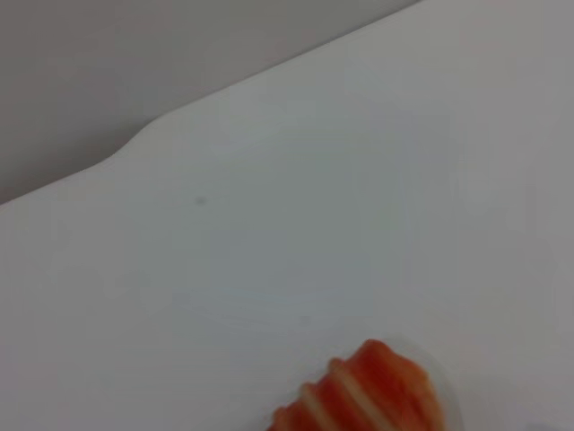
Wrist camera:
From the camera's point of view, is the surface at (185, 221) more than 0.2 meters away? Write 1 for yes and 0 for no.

1

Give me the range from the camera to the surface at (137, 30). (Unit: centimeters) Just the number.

37.5

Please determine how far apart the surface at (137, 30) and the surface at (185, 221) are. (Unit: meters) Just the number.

0.135

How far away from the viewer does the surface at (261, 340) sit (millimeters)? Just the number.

303

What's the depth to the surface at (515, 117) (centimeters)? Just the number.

32.0

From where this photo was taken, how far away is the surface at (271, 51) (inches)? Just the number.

16.2

